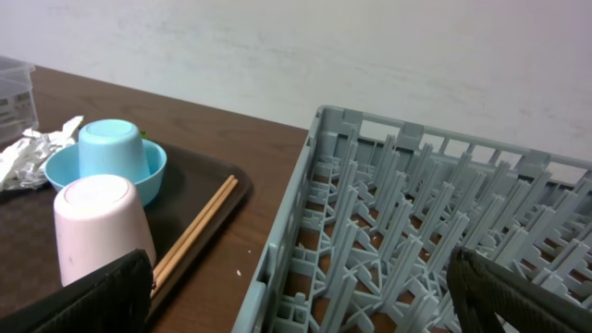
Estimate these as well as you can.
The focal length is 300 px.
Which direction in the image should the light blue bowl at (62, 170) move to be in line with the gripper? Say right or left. right
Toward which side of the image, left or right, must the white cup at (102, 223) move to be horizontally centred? right
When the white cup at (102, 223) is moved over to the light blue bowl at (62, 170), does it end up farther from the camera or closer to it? farther
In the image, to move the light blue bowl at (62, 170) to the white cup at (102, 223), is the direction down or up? down
